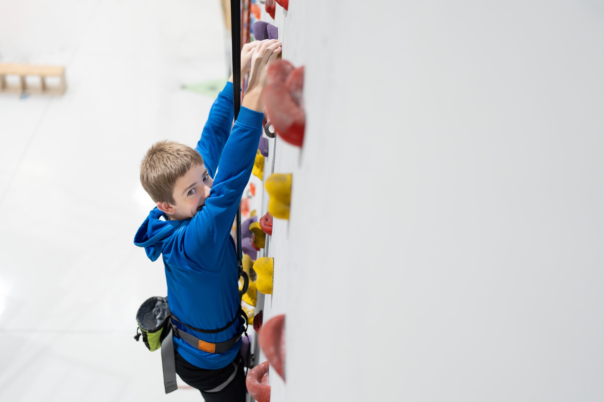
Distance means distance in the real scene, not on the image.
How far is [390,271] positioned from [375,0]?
189 mm

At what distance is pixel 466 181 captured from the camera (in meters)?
0.26

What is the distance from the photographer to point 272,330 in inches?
22.4

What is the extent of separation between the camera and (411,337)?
0.29 meters

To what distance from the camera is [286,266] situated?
625 mm

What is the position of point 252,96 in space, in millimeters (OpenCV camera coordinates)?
(-86, -182, 766)

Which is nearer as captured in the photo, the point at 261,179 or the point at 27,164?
the point at 261,179

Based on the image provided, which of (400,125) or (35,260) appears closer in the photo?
(400,125)

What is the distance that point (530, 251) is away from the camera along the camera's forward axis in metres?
0.23

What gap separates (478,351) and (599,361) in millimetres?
59

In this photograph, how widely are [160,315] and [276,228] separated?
567 mm

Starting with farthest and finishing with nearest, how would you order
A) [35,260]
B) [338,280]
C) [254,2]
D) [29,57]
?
[29,57] > [35,260] > [254,2] > [338,280]

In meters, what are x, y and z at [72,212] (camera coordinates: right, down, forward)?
(-1.30, 0.07, 2.49)

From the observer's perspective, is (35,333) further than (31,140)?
No

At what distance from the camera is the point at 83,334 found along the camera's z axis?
1920 mm

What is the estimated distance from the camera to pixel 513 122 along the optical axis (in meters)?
0.24

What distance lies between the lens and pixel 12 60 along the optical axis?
3.52m

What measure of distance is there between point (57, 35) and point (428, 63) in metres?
4.43

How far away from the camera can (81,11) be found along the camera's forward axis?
4211mm

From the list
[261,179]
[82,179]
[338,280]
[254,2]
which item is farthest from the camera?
[82,179]

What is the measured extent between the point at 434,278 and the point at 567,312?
0.08 m

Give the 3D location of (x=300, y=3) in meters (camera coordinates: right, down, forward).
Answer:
(0.00, -0.25, 0.57)

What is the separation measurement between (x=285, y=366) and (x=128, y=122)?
2.89 m
